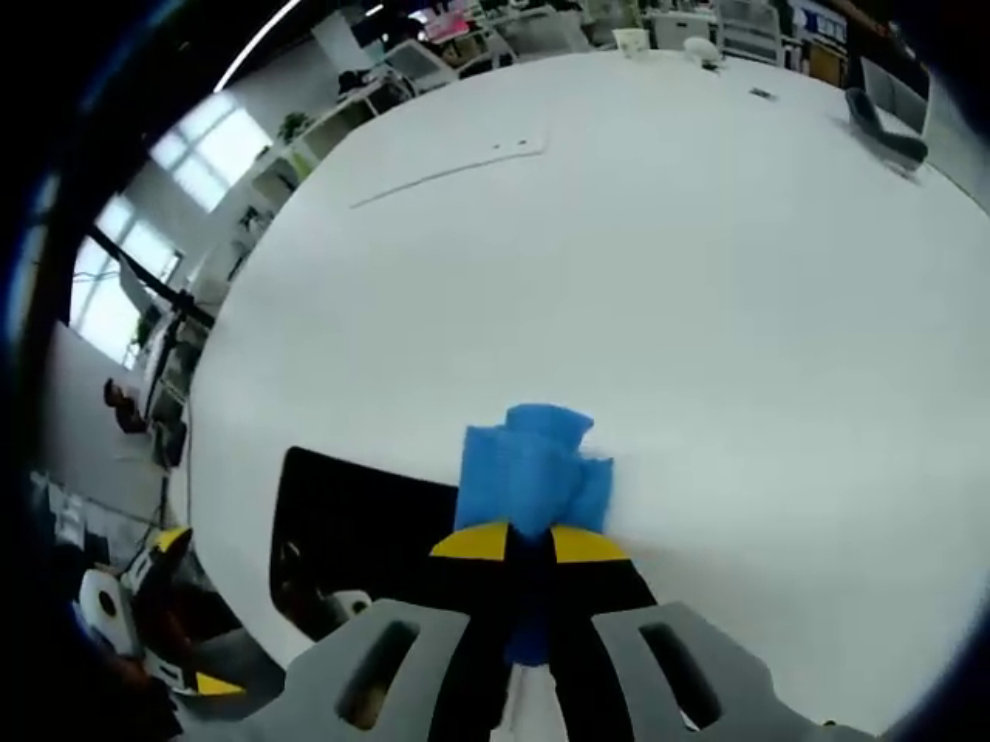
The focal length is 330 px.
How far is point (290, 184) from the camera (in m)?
3.167
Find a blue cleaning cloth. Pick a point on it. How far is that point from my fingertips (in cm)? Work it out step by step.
Where the fingertips would meet: at (541, 511), depth ≈ 12.8 cm
Blue cleaning cloth: at (528, 478), depth ≈ 10.6 cm
Forward = object depth − fingertip depth = 10.6 − 12.8 = -2.2 cm
Right of the fingertips ≈ -0.7 cm
Down from the fingertips ≈ -2.2 cm
Distance = √(forward² + right² + down²) = √((-2.2)² + (-0.7)² + (-2.2)²) = 3.2 cm
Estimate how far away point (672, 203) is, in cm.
21.3
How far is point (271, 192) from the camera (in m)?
2.992
